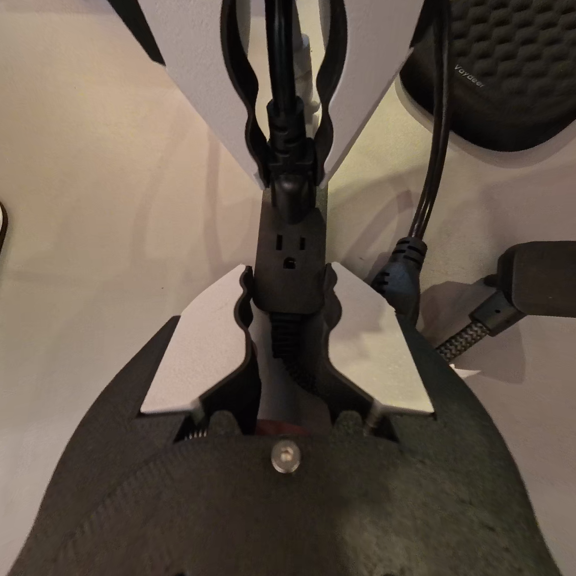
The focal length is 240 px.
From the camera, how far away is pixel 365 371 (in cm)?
7.0

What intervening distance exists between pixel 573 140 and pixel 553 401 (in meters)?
0.180

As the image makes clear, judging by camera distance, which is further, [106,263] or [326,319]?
[106,263]

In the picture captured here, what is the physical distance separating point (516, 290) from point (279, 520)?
133 millimetres

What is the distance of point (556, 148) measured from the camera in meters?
0.170

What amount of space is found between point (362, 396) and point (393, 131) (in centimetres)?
19.1

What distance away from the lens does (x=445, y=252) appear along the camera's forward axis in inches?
6.11

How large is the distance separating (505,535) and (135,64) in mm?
319

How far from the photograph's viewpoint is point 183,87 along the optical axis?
0.075 metres

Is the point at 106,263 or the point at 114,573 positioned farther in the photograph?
the point at 106,263

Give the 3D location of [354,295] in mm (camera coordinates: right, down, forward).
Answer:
(28, 3, 101)

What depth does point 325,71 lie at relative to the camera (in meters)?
0.080

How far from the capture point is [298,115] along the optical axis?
0.090m

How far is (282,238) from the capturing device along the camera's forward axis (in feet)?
0.445

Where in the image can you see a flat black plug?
(536, 277)

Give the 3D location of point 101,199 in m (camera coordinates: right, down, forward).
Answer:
(-0.132, -0.062, 0.170)

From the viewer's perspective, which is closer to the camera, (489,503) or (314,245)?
(489,503)

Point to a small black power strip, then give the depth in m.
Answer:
(289, 249), 0.133 m

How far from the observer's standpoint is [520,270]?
111mm
